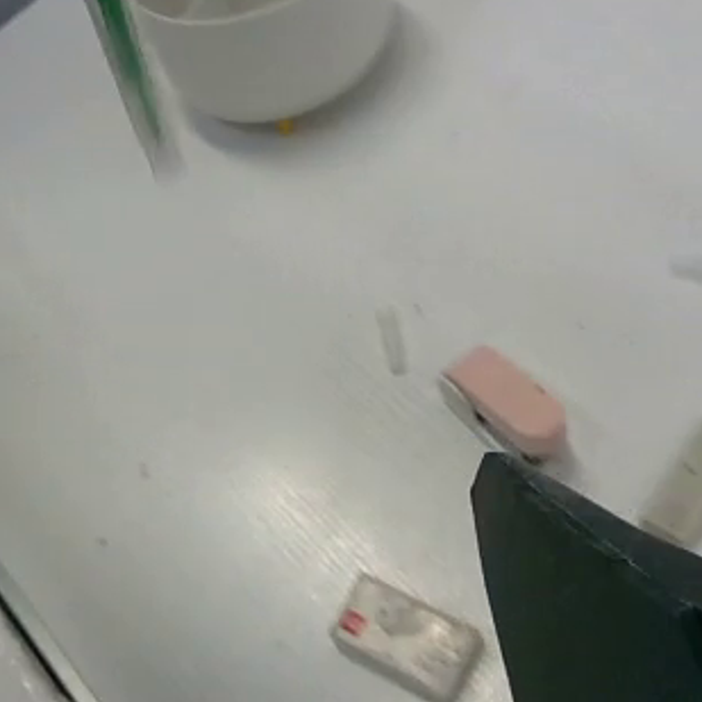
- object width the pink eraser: 2.8 cm
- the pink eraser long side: 6.0 cm
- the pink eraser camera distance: 38.3 cm
